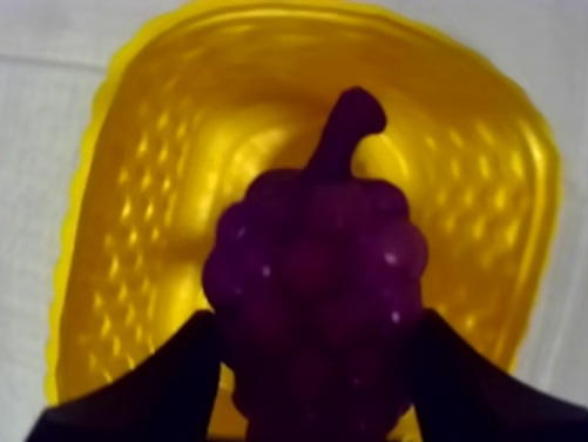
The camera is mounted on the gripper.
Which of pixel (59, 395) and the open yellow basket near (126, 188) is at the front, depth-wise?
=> That's pixel (59, 395).
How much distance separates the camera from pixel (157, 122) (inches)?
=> It's 7.7 in away.
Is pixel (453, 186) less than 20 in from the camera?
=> Yes.
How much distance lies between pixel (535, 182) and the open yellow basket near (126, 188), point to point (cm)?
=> They're about 17.1 cm apart.
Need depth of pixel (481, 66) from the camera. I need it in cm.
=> Approximately 15.3 cm.
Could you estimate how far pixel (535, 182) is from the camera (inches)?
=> The camera is 6.6 in from pixel (535, 182).
